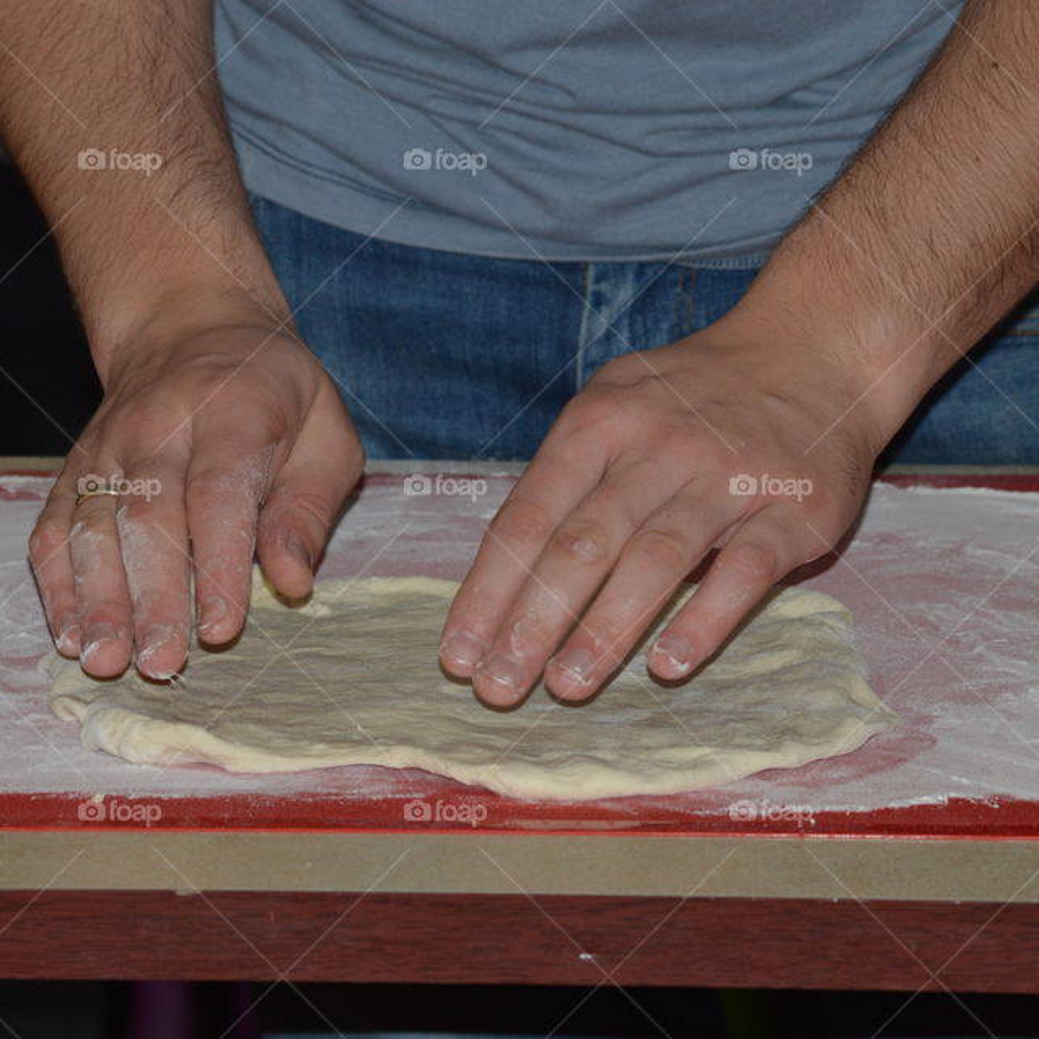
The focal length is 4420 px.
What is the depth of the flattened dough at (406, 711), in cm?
142.1
